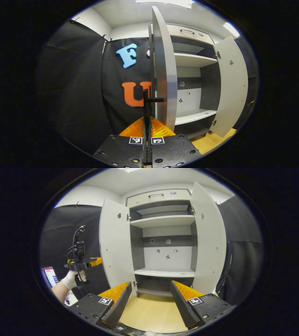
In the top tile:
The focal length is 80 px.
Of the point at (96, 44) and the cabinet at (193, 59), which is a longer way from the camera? the point at (96, 44)
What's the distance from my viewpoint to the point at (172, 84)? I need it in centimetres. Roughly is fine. roughly 9 centimetres
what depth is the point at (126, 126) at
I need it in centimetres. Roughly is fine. roughly 73 centimetres
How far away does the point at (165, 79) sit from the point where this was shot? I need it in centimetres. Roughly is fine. roughly 10 centimetres
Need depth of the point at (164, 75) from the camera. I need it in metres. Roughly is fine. roughly 0.11 metres
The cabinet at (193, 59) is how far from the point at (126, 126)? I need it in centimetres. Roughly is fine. roughly 97 centimetres
